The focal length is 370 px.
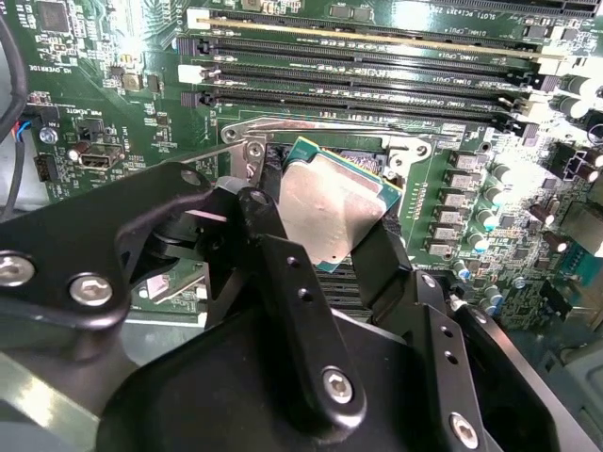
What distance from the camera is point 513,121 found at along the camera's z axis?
0.164 meters

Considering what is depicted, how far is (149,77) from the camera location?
16.5cm

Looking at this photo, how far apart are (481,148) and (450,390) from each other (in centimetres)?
14.5

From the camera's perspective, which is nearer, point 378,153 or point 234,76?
point 234,76

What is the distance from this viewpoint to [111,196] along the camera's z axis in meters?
0.086

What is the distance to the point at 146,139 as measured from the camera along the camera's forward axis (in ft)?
0.592

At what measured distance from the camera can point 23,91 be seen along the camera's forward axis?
15.6 cm

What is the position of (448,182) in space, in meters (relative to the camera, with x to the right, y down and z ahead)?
(0.076, -0.021, 0.191)

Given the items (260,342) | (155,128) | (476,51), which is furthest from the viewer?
(155,128)

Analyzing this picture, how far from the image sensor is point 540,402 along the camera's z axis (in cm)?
8.7

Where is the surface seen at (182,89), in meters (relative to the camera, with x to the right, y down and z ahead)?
(-0.054, -0.061, 0.169)

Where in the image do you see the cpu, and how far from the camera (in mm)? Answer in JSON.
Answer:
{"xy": [330, 199], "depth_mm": 142}

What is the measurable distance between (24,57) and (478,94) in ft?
0.664

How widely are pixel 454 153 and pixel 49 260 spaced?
17.5cm

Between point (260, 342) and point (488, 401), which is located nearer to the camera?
point (260, 342)

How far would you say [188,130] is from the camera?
0.585 feet

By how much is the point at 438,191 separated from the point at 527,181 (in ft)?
0.154

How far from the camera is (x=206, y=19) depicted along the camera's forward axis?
0.152 meters
